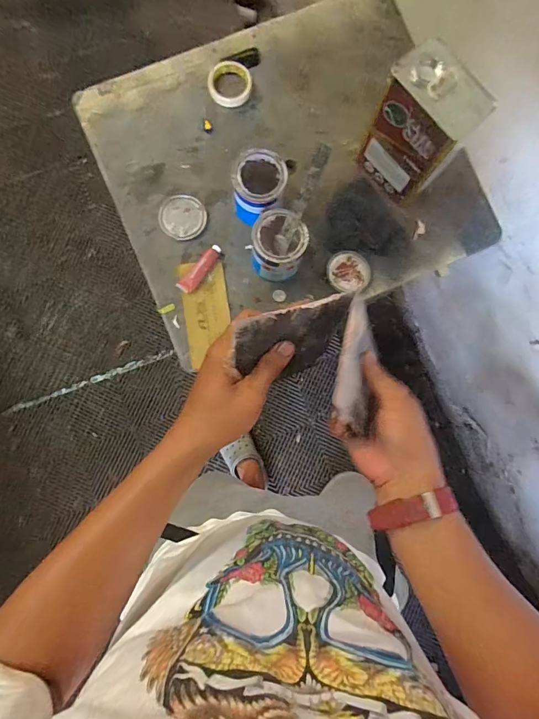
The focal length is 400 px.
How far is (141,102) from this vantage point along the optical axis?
0.894m

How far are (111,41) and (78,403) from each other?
142.1cm

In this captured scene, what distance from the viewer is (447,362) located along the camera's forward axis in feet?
4.536

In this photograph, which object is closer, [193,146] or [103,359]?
[193,146]

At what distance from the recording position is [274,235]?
2.708 ft

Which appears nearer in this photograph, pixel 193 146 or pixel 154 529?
pixel 154 529

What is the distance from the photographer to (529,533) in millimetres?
1334

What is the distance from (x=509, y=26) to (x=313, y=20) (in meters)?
0.413

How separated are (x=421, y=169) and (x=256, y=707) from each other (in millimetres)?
830

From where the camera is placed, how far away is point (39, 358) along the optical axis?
146.7 centimetres

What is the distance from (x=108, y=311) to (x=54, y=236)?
37.1 centimetres

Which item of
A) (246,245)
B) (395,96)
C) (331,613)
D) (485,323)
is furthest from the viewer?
(485,323)

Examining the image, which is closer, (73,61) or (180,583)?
(180,583)

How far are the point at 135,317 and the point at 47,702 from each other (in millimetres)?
1308

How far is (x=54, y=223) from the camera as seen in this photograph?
1.538 meters

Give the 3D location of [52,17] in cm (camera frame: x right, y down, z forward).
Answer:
(-82.2, -129.7, 153.3)

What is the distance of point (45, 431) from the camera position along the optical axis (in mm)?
1431

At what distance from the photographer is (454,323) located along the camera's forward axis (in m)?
1.254

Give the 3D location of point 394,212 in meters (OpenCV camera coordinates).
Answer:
(0.275, -0.325, 0.892)

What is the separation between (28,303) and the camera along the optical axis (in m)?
1.475

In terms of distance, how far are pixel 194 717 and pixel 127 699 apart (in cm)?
4.2

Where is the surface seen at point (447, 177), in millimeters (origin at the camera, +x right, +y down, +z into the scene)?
(395, -404, 897)

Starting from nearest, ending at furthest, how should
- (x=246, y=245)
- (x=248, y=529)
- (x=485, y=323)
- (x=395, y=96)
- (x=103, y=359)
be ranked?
(x=248, y=529)
(x=395, y=96)
(x=246, y=245)
(x=485, y=323)
(x=103, y=359)
